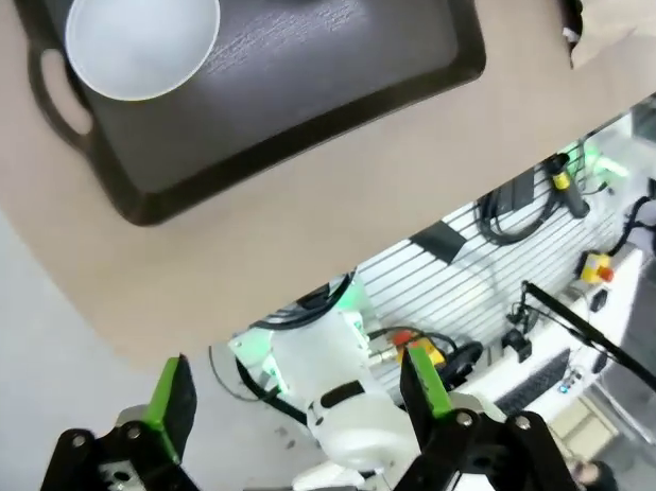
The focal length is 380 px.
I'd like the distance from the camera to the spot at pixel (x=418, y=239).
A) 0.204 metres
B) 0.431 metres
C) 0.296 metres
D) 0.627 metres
D
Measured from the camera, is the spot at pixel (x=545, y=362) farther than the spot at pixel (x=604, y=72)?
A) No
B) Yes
B
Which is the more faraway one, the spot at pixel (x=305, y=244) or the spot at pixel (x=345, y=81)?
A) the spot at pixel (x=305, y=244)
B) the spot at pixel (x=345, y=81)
A
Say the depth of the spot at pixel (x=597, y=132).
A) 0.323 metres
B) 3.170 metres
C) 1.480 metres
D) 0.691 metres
D
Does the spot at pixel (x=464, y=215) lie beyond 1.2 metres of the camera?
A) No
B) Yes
A
